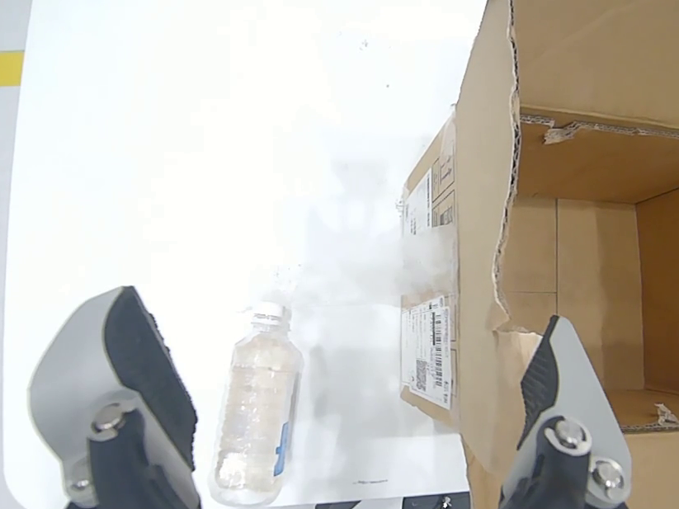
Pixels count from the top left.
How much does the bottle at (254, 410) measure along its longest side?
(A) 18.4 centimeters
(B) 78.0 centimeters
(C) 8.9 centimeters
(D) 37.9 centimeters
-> A
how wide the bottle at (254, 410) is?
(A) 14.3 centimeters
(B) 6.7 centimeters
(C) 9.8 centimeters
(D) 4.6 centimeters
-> B
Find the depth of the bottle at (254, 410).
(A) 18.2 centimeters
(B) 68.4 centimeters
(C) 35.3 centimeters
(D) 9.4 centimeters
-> C
